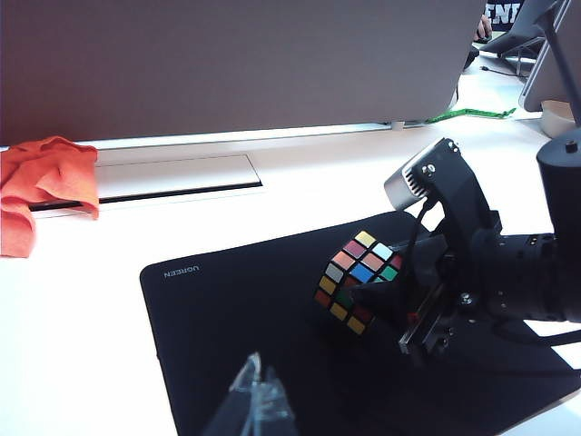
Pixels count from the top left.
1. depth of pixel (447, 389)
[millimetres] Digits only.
368
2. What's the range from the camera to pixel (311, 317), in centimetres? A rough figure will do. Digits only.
41
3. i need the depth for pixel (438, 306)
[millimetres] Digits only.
272
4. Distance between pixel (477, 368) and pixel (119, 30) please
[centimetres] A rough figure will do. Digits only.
56
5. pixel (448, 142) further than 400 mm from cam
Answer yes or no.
No
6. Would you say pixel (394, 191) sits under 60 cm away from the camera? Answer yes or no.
Yes
